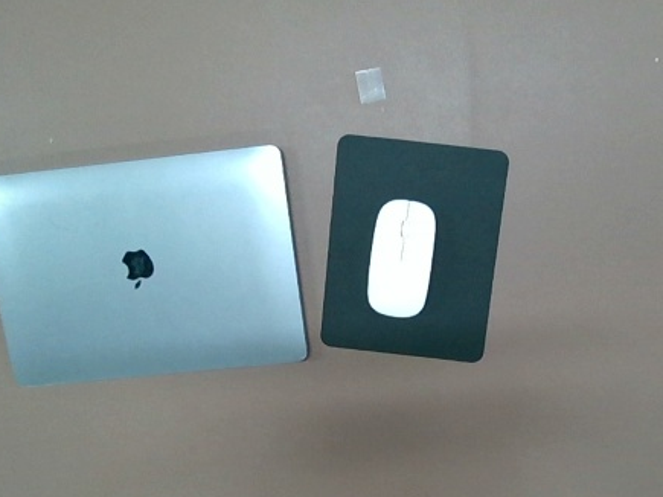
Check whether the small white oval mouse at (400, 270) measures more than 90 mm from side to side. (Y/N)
N
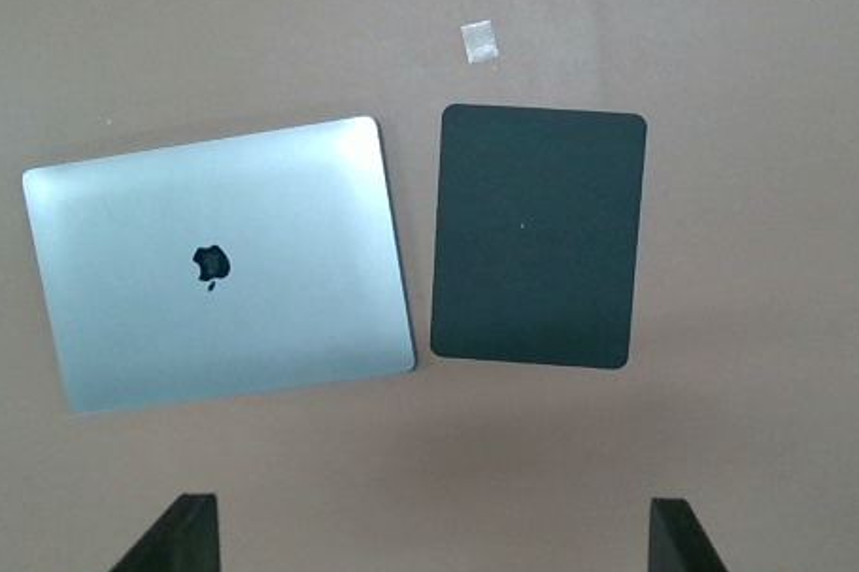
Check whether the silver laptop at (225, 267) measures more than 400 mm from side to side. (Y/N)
N
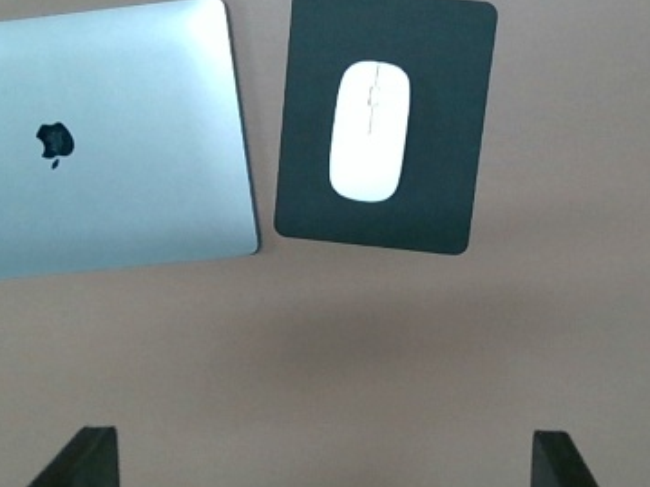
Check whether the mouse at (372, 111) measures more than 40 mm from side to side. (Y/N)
Y
